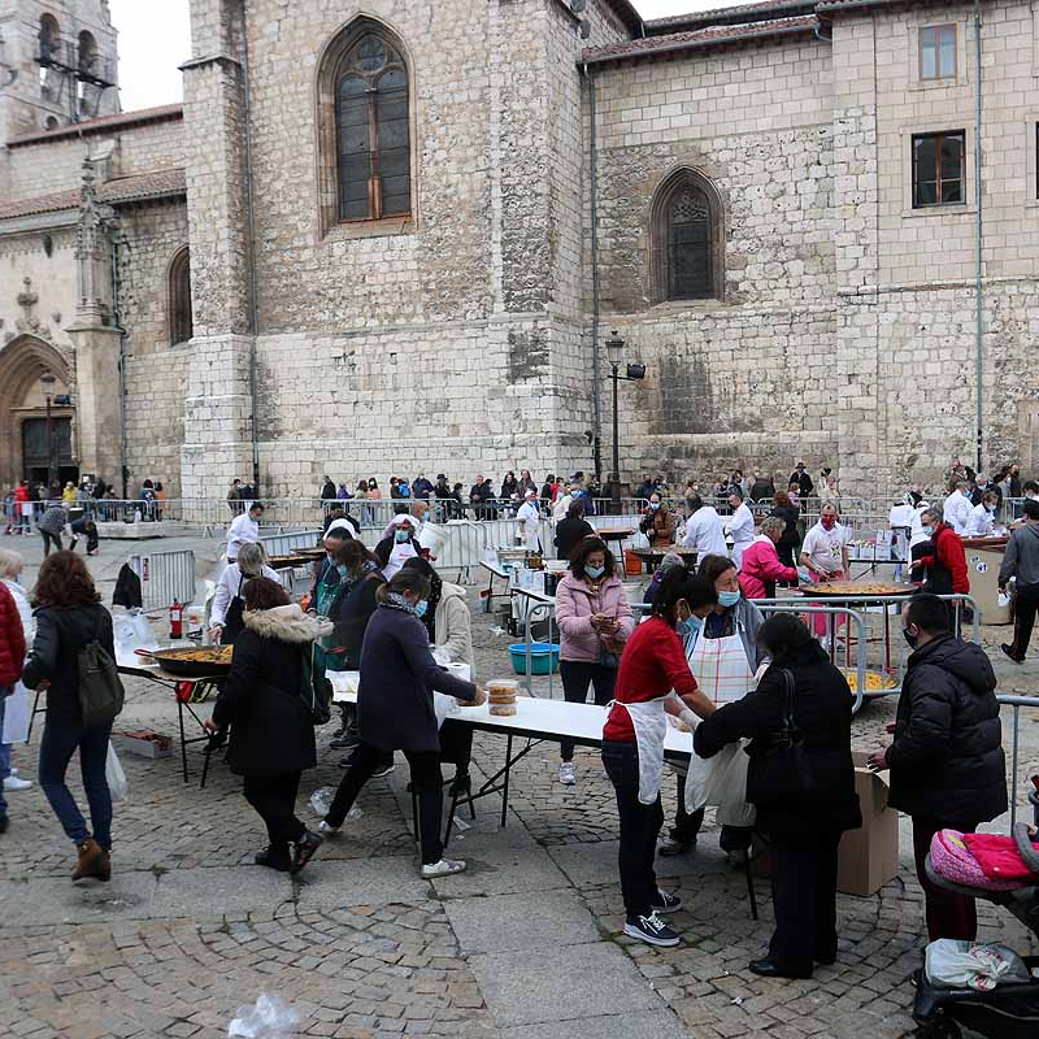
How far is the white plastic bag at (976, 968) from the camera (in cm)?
403.9
